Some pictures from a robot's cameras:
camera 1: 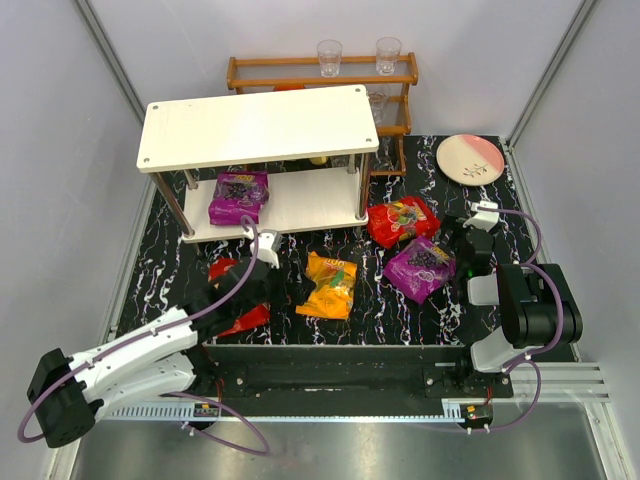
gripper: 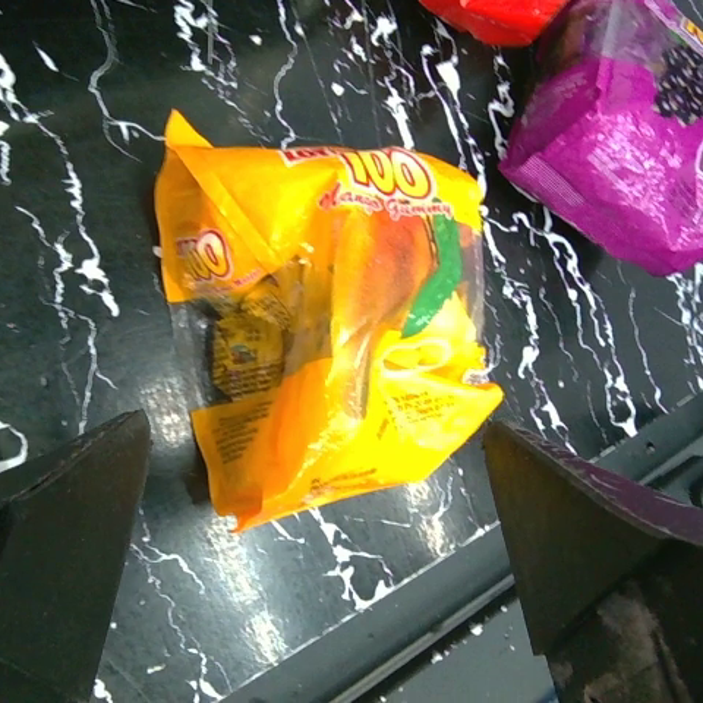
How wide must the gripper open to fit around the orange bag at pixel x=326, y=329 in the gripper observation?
Approximately 13.9 centimetres.
